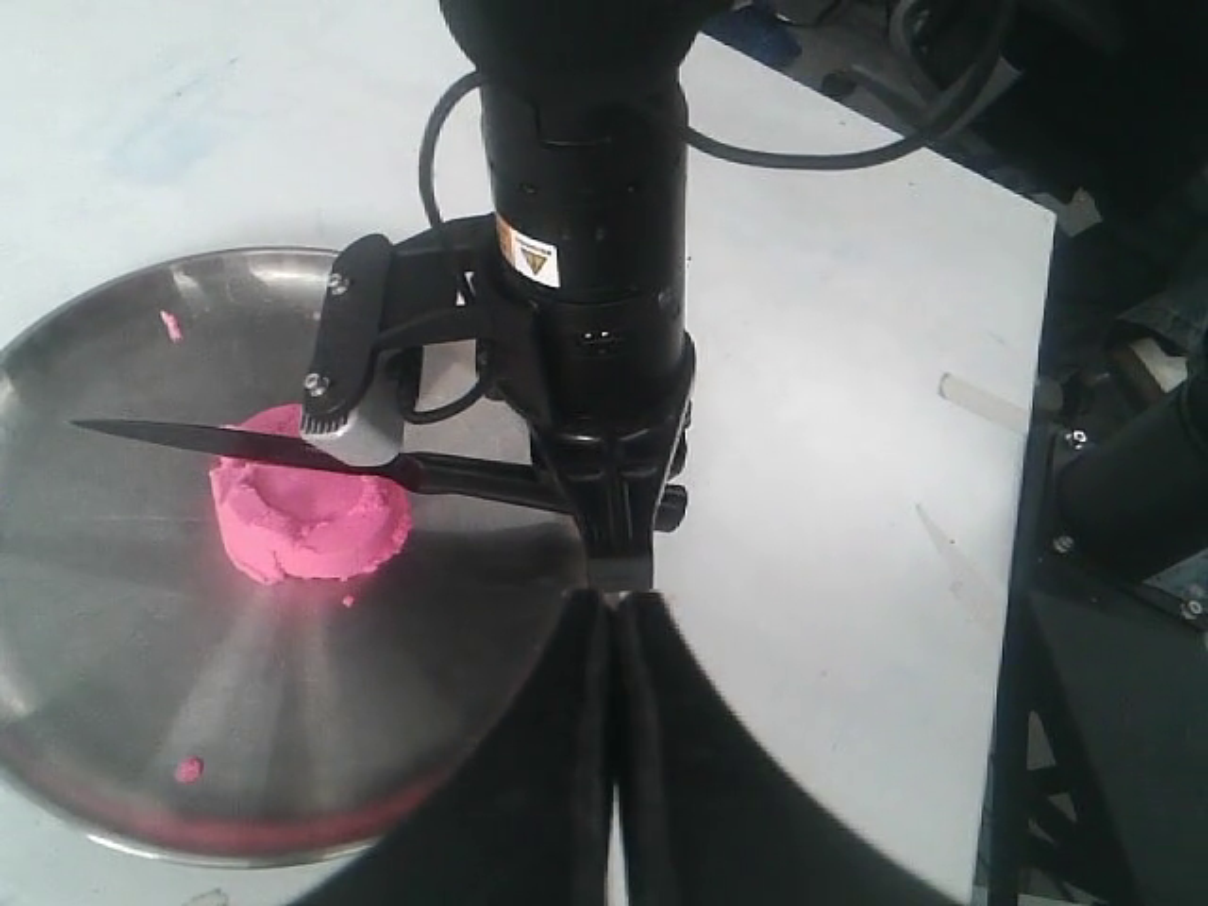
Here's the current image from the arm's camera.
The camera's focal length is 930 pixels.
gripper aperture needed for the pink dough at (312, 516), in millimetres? 40 mm, roughly.
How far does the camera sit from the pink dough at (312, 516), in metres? I'd estimate 0.347 m.
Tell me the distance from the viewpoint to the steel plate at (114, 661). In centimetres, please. It's about 32.8 cm away.
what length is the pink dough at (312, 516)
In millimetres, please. Looks like 70 mm.
